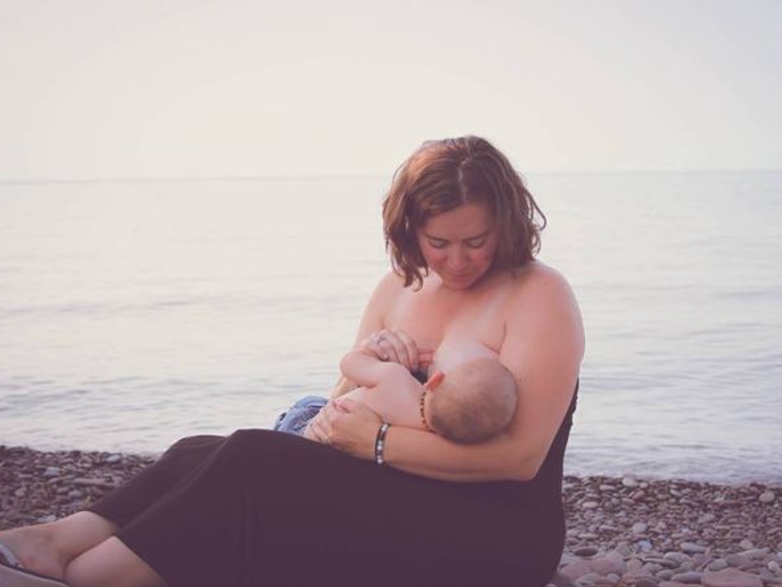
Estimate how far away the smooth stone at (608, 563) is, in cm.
433.2
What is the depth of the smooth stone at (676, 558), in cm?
496.5
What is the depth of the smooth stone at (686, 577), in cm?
414.1
